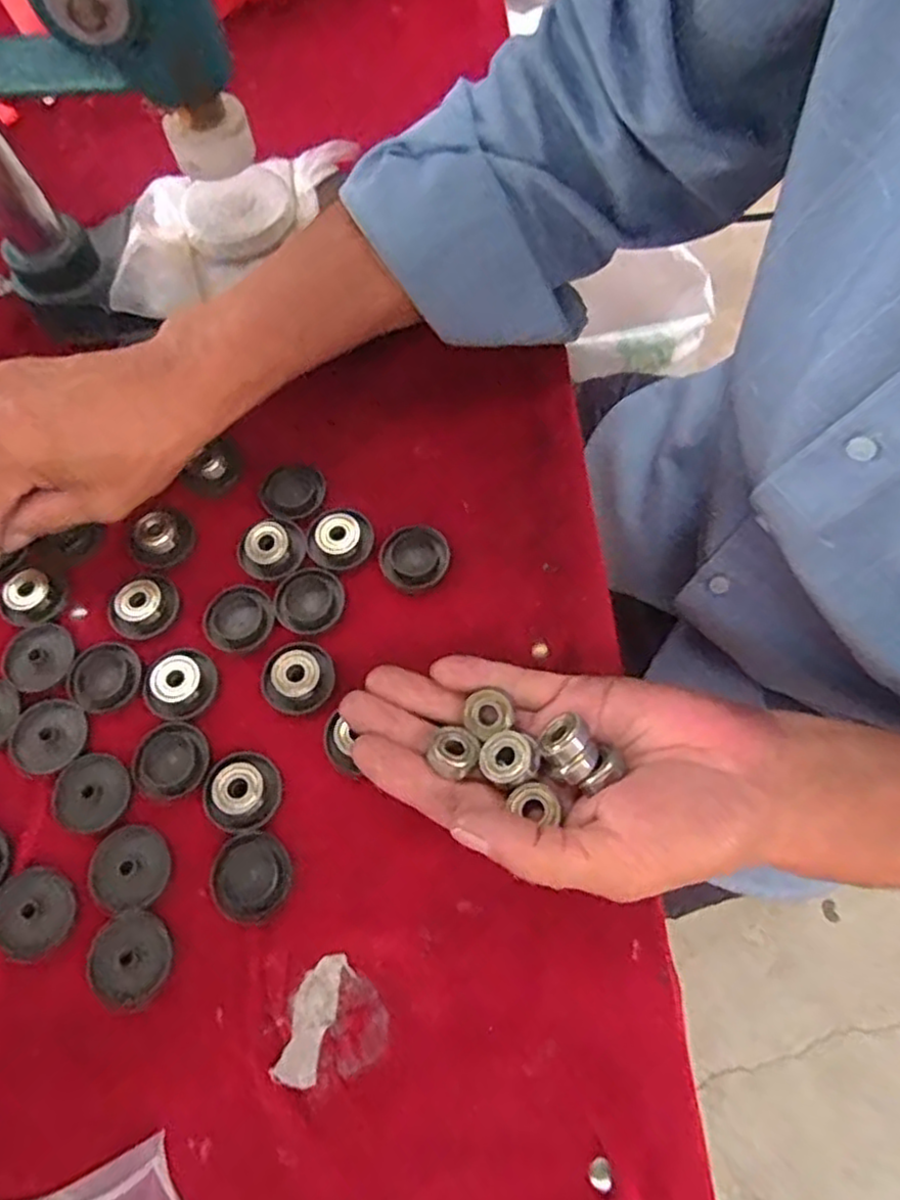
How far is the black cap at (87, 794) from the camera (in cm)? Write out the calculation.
Endpoints: (91, 753), (91, 835)
True span ≈ 3.6 cm
Span in the image = 835 − 753 = 82 px
Focal length ≈ 720 px
Depth = focal length × true span / span in the image = 720 × 3.6 / 82 = 31.6 cm
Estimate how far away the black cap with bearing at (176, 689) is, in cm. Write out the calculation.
Endpoints: (144, 685), (218, 685)
True span ≈ 3.4 cm
Span in the image = 218 − 144 = 74 px
Depth = focal length × true span / span in the image = 720 × 3.4 / 74 = 33.1 cm
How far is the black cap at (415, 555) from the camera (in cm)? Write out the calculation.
Endpoints: (379, 559), (452, 559)
True span ≈ 3.6 cm
Span in the image = 452 − 379 = 73 px
Depth = focal length × true span / span in the image = 720 × 3.6 / 73 = 35.5 cm
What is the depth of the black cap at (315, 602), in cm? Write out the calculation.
Endpoints: (275, 602), (346, 602)
True span ≈ 3.4 cm
Span in the image = 346 − 275 = 71 px
Depth = focal length × true span / span in the image = 720 × 3.4 / 71 = 34.5 cm
